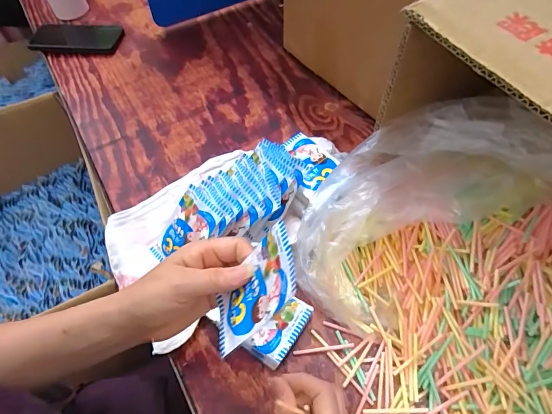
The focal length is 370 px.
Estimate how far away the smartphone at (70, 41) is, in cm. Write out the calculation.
Opposite edges: (31, 37), (121, 39)
Physical span across the view: about 17.3 cm
Span in the image = sqrt((121 - 31)^2 + (39 - 37)^2) = 90 px
Distance from the camera = focal length * physical span / span in the image = 370 * 17.3 / 90 = 71.1 cm
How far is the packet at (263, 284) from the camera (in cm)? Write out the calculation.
Opposite edges: (282, 220), (222, 358)
Physical span across the view: about 11.7 cm
Span in the image = sqrt((282 - 222)^2 + (358 - 220)^2) = 150 px
Distance from the camera = focal length * physical span / span in the image = 370 * 11.7 / 150 = 28.9 cm
